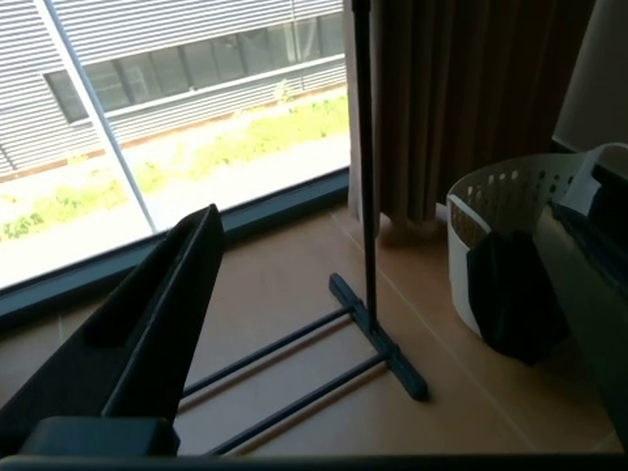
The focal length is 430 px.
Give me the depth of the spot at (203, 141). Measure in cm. Roughly 124.3 cm
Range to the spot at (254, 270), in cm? Roughly 128.5 cm
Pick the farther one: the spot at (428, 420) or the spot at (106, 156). The spot at (106, 156)
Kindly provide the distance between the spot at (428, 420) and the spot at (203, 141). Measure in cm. Roughly 93.1 cm
